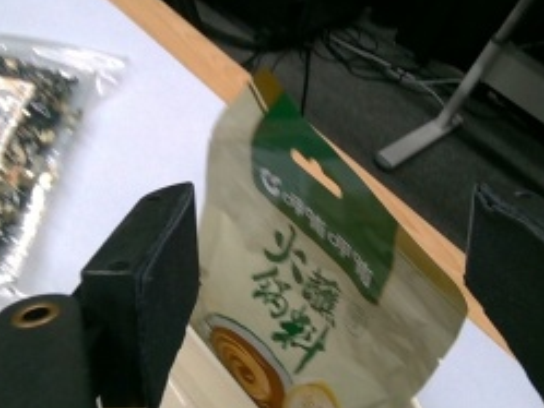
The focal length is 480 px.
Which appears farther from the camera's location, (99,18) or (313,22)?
(313,22)

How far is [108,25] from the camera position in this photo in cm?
45.4

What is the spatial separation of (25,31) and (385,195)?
352 millimetres

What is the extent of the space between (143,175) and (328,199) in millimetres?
217

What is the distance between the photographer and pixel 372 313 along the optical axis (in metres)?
0.17

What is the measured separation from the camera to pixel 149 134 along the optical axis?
1.244 feet

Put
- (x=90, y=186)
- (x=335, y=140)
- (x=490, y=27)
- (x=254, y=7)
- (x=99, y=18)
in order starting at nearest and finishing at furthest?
(x=90, y=186)
(x=99, y=18)
(x=335, y=140)
(x=254, y=7)
(x=490, y=27)

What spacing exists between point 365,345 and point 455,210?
4.534 ft

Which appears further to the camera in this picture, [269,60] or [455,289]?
[269,60]

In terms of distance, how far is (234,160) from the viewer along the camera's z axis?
20.0cm

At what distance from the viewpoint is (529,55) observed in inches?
56.90

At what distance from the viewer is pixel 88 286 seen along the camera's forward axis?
70mm

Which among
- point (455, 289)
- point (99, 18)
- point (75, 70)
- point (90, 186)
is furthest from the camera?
point (99, 18)

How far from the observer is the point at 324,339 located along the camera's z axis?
19.4 cm

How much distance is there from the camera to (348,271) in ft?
0.57

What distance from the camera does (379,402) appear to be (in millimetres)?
184

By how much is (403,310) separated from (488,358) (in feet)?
0.72

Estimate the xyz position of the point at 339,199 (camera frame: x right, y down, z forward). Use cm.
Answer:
(2.4, -0.2, 16.4)

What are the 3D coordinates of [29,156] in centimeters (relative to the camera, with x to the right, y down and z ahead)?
(-16.0, -3.2, 31.9)

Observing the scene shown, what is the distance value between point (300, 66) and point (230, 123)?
1.62 metres

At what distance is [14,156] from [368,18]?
207.6 cm

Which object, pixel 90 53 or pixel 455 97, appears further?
pixel 455 97

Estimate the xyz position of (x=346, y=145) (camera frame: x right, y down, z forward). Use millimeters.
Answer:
(242, -192, 1529)
